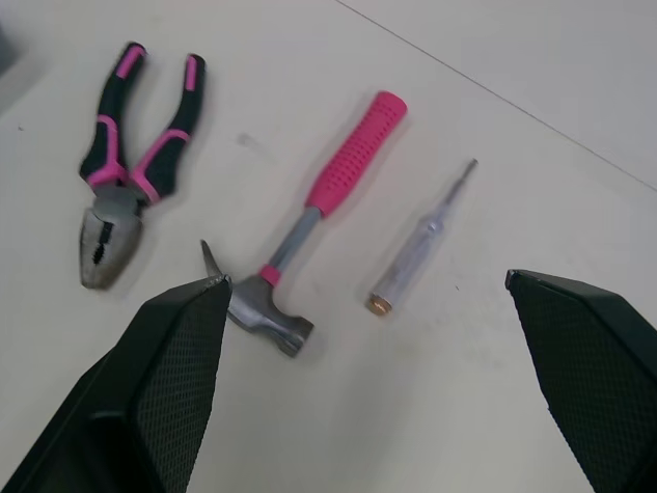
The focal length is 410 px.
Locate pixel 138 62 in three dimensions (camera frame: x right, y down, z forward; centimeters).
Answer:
(-11.6, -11.2, 24.7)

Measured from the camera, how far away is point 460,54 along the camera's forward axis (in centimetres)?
31.3

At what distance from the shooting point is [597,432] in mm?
69

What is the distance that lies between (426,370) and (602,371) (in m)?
0.154

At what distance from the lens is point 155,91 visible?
0.825ft

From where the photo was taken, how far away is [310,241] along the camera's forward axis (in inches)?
9.19

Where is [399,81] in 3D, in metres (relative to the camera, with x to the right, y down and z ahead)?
(0.050, -0.118, 0.290)

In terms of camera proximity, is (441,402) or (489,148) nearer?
(441,402)

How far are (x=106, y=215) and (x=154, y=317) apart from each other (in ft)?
0.533

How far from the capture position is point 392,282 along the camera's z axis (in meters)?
0.225

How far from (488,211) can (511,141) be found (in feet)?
0.210

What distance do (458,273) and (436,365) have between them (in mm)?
56

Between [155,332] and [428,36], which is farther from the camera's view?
[428,36]

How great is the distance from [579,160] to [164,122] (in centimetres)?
28.5

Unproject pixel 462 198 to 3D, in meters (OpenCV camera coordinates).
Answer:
(0.086, -0.031, 0.261)

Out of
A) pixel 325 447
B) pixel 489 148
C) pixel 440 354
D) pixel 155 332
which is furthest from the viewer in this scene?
pixel 489 148

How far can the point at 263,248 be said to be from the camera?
226 mm

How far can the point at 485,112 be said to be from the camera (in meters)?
0.294

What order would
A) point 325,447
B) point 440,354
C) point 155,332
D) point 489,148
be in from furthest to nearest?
1. point 489,148
2. point 440,354
3. point 325,447
4. point 155,332

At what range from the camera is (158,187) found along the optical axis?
220mm

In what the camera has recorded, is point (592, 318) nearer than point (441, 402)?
Yes

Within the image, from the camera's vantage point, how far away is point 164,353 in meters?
0.064

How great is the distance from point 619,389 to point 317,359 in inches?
6.22
